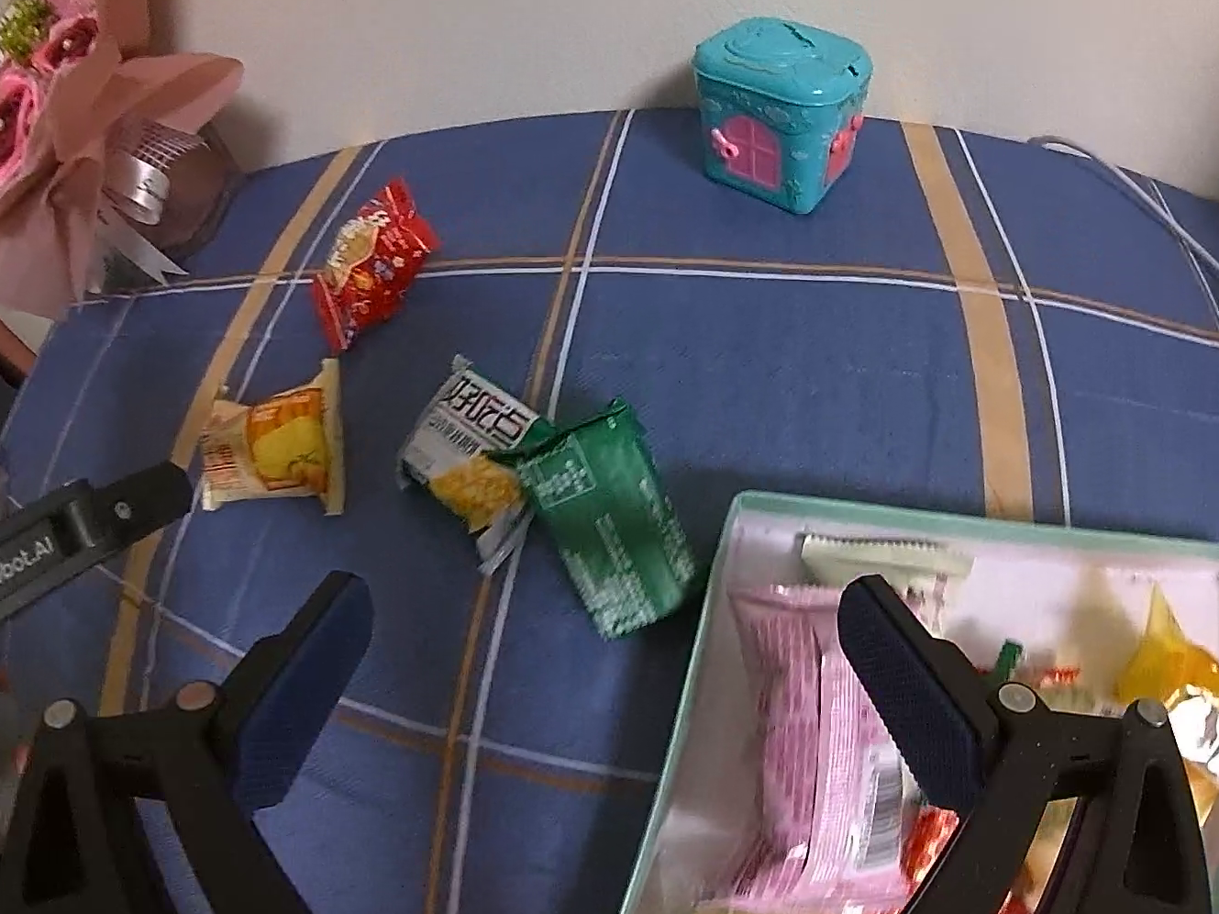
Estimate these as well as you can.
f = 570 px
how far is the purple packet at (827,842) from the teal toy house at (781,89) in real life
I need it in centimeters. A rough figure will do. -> Roughly 29 cm in a straight line.
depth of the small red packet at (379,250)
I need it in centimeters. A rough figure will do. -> Depth: 27 cm.
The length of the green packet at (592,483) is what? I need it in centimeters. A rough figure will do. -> I'd put the green packet at (592,483) at 7 cm.
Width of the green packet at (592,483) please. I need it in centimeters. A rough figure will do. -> It measures about 4 cm.
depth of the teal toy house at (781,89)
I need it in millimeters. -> That's 220 mm.
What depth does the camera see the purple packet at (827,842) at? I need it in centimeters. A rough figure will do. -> 11 cm from the camera.
